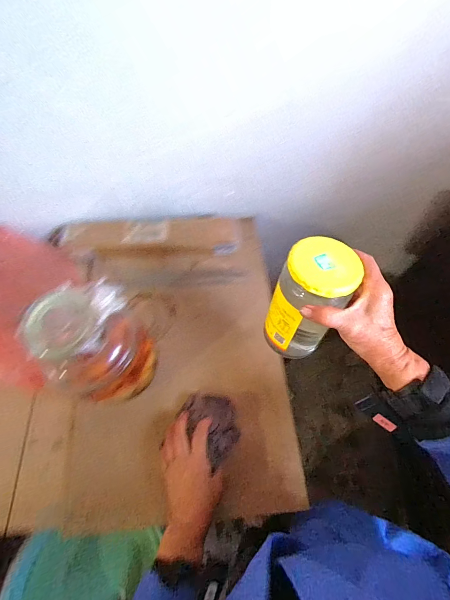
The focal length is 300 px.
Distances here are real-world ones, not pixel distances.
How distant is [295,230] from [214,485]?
645 millimetres

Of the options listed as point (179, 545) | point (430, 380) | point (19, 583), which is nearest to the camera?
point (430, 380)

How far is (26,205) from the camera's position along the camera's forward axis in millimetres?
647

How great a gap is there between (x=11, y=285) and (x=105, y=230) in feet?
0.736

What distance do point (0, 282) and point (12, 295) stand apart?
1.31 inches

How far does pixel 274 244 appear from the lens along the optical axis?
0.852m

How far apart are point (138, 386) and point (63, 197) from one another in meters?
0.469

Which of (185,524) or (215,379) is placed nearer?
(185,524)

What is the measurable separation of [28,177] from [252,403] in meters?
0.642

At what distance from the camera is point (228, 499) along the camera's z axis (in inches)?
17.56

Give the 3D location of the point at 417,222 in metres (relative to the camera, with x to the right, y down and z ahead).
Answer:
(0.470, -0.189, 0.741)

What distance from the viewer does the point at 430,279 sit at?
78.0 cm

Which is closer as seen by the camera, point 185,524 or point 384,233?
point 185,524

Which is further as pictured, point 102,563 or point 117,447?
point 102,563

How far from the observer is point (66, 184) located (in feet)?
2.168

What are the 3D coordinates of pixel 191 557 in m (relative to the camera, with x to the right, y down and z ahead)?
(-0.043, 0.329, 0.388)

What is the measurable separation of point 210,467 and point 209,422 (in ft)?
0.209

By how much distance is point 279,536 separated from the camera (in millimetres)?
315

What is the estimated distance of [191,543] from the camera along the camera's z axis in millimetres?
395

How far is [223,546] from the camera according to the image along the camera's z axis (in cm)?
41.1

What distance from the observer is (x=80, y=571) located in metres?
0.887

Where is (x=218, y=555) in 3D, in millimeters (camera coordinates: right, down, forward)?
(-8, 340, 404)

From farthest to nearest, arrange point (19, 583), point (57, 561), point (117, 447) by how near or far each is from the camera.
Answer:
point (57, 561)
point (19, 583)
point (117, 447)
